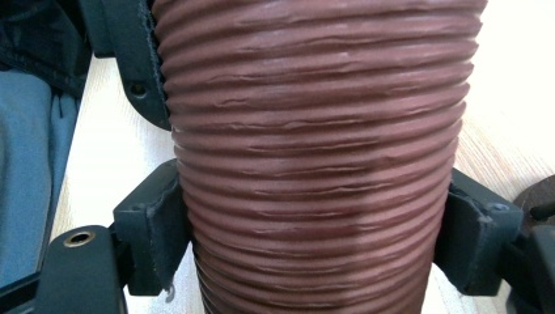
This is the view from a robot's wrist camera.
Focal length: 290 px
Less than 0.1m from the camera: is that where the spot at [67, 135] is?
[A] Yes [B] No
[B]
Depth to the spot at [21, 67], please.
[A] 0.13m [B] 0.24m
[B]
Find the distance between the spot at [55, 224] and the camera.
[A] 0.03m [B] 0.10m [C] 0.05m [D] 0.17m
[D]
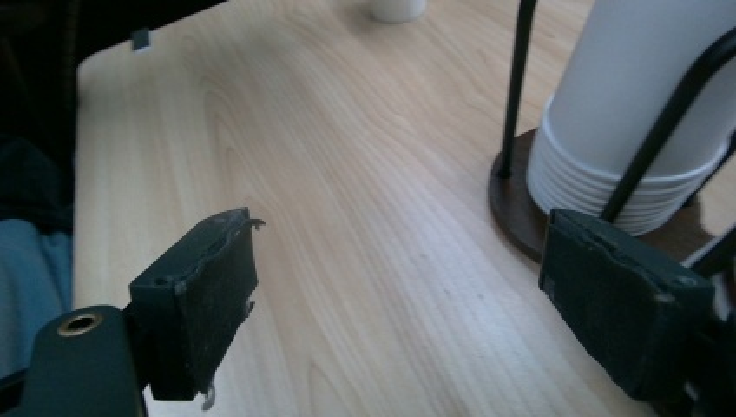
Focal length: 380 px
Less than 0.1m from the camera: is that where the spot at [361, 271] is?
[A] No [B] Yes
[A]
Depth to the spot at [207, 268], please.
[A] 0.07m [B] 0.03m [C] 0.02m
[A]
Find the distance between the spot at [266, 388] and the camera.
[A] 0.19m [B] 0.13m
[A]
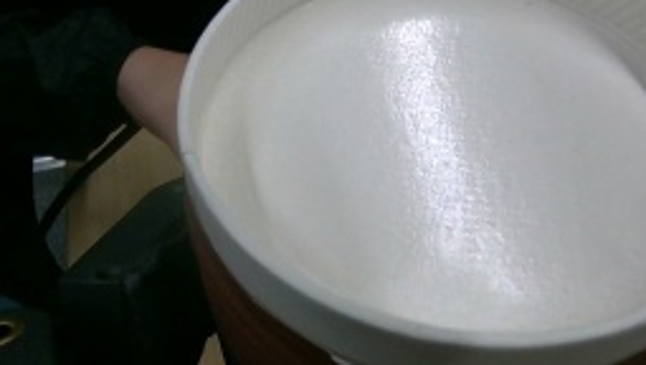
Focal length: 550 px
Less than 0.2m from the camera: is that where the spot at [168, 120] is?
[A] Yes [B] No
[B]
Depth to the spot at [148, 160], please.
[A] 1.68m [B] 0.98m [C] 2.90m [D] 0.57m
[D]
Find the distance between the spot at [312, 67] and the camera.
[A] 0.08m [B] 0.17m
[A]
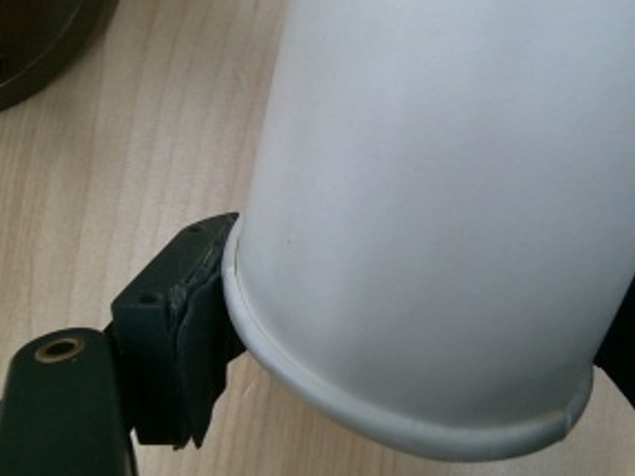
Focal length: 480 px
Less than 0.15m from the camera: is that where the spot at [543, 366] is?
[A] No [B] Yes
[B]
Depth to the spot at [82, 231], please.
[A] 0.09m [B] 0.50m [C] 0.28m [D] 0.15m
[D]
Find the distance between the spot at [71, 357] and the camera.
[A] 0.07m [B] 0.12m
[A]
